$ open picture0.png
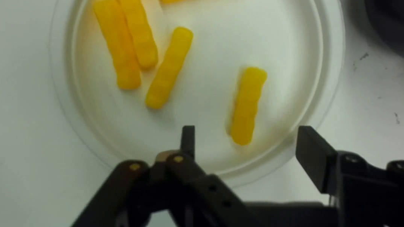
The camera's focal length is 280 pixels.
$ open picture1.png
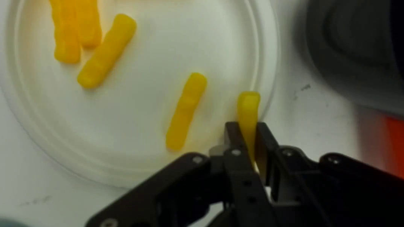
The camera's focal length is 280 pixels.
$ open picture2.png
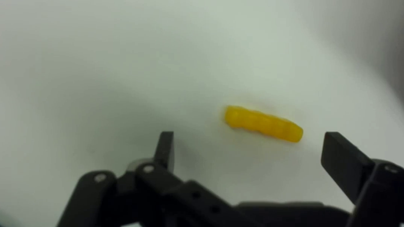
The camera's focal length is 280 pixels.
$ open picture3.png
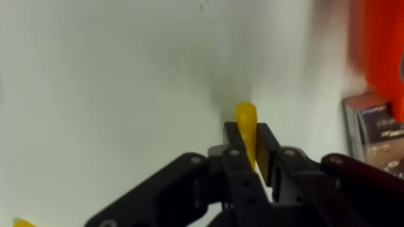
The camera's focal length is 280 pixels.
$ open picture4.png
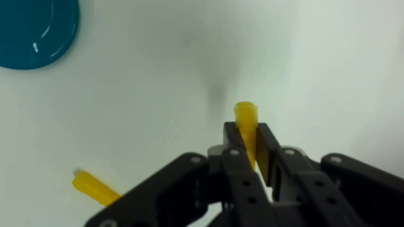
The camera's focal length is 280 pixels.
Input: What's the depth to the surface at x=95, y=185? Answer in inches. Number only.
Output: 10.1
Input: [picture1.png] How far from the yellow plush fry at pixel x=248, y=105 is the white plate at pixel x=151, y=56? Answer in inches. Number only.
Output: 2.7
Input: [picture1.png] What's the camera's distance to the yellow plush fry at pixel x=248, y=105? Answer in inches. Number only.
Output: 6.2
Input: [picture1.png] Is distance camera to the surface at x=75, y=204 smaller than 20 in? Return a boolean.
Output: true
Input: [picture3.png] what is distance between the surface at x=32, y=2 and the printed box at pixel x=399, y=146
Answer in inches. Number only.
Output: 10.0
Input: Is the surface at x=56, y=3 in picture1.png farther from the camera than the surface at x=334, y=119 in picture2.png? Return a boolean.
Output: false
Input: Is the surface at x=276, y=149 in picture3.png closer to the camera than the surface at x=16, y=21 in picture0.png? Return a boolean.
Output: true
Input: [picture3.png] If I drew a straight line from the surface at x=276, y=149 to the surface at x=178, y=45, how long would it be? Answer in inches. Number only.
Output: 3.7
